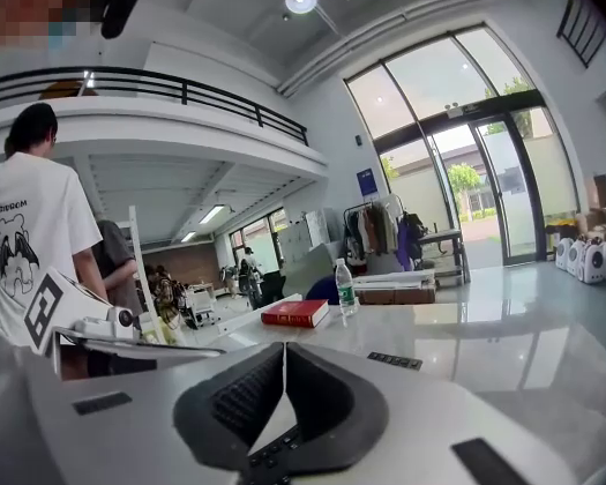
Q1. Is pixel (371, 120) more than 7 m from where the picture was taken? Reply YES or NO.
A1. NO

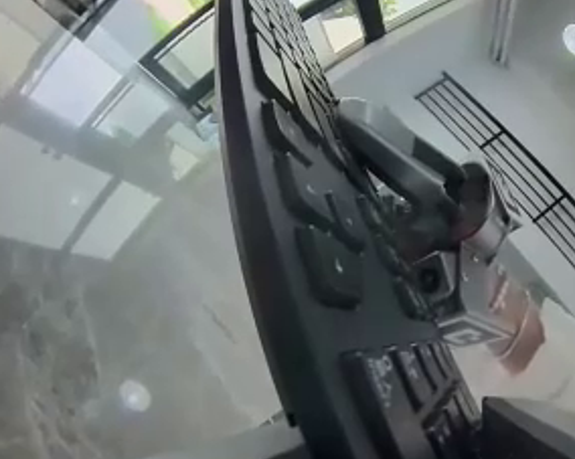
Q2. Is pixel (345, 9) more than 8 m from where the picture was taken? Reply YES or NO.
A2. NO

